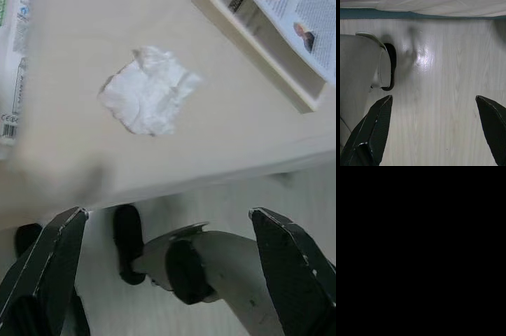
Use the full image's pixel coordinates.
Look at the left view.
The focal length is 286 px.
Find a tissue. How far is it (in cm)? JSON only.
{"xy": [147, 90], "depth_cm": 26.9}
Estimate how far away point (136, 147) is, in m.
0.26
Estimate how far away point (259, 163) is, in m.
0.33
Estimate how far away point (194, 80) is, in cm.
28.6
